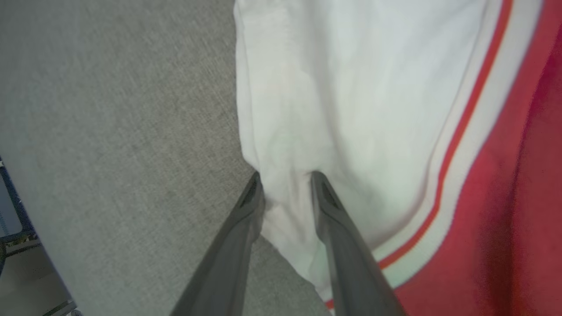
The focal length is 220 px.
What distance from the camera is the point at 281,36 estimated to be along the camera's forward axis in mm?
92

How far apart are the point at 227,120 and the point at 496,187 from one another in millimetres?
116

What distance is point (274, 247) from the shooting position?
0.321ft

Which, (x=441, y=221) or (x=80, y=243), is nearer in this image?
(x=441, y=221)

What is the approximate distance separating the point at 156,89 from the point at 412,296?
15.0 cm

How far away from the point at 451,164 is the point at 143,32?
14.8cm

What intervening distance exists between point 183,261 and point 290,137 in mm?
81

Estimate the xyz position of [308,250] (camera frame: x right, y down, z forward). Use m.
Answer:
(0.013, 0.043, 0.097)

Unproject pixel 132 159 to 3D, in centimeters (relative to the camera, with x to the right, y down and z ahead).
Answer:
(-7.3, 0.1, 10.5)

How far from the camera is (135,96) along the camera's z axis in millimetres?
101

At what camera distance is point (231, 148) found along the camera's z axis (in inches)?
3.76

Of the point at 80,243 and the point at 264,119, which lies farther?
the point at 80,243

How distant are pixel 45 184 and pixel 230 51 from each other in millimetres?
137

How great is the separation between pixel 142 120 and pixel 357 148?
0.327ft

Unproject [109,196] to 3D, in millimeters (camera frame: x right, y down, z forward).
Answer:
(-89, 21, 111)

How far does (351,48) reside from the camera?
0.285ft

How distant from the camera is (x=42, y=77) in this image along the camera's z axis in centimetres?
11.3

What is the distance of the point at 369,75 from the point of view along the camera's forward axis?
0.088 m

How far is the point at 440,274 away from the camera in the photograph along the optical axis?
3.56 inches

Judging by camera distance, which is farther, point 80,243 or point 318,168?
point 80,243

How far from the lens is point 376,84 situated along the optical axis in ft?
0.288
